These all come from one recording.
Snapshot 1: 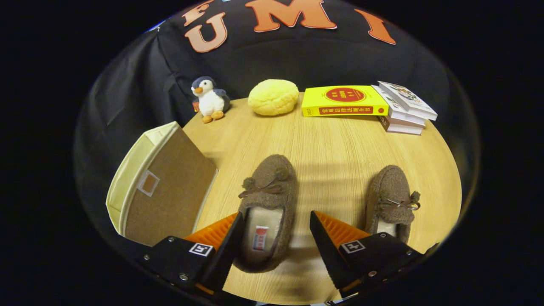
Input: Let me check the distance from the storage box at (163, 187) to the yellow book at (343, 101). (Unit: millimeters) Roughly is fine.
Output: approximately 507 millimeters
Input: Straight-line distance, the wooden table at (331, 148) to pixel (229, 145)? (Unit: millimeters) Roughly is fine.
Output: approximately 288 millimeters
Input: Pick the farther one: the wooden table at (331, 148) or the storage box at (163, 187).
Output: the wooden table
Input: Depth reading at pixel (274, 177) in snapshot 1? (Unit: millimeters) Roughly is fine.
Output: approximately 198 millimeters
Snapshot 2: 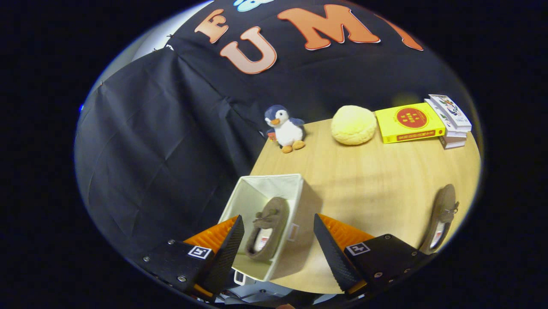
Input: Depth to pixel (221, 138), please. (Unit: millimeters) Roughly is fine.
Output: approximately 923 millimeters
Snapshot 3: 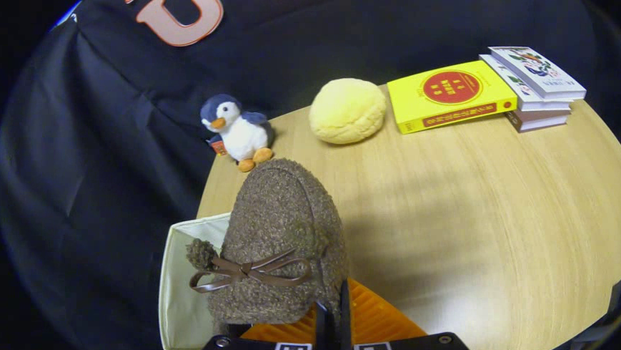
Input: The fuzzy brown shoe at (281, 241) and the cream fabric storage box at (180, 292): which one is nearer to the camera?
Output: the fuzzy brown shoe
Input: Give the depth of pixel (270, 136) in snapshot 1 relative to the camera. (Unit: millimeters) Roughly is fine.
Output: approximately 393 millimeters
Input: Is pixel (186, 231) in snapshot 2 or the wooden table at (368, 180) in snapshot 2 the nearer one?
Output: the wooden table at (368, 180) in snapshot 2
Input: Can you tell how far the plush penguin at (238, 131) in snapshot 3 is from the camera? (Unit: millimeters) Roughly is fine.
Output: approximately 568 millimeters
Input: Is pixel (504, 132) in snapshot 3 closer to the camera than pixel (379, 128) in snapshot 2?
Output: yes
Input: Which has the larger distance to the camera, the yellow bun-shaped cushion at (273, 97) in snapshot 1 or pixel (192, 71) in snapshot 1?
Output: pixel (192, 71) in snapshot 1
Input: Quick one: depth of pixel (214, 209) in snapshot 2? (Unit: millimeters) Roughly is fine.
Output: approximately 796 millimeters
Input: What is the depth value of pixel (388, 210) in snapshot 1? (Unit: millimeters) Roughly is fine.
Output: approximately 137 millimeters
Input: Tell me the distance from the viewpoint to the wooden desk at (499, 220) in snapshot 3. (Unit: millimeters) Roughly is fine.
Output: approximately 279 millimeters
